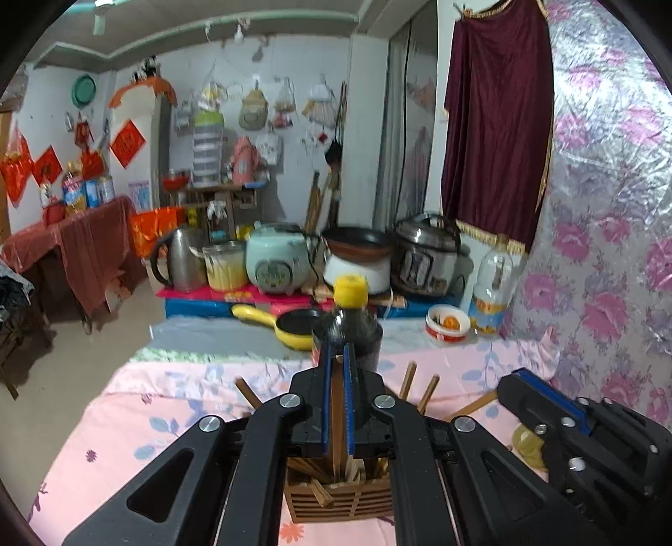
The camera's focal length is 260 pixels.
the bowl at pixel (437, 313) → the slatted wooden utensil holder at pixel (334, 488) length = 549 mm
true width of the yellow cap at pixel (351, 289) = 33 mm
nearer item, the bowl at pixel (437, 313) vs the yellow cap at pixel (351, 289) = the yellow cap
